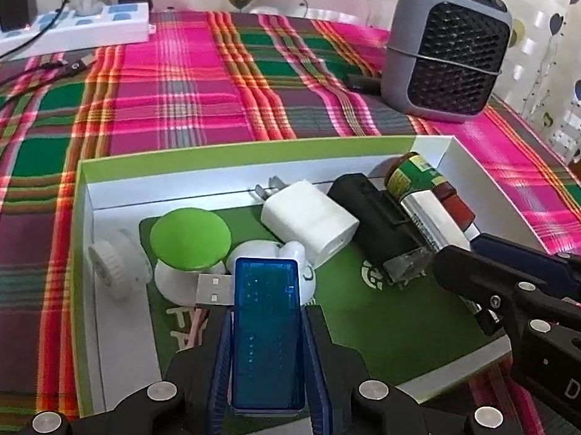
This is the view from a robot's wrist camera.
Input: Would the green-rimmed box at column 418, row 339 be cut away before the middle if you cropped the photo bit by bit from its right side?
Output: yes
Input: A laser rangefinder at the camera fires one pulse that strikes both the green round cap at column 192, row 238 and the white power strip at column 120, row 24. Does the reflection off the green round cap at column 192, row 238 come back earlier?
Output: yes
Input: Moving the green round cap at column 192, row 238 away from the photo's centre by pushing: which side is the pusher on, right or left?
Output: right
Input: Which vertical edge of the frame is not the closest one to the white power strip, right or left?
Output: right
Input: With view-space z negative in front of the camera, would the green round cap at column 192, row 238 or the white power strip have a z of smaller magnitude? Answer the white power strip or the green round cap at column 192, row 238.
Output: the green round cap
